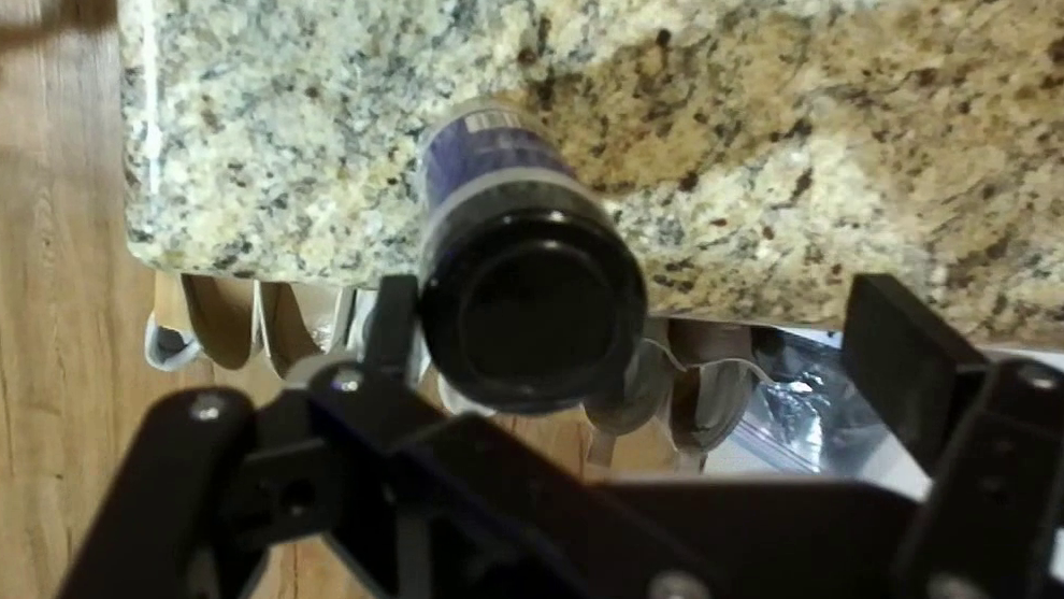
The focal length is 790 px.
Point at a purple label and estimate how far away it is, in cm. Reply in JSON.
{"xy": [487, 143], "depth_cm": 19.4}
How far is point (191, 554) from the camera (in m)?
0.08
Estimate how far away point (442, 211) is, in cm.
17.2
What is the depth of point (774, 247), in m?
0.27
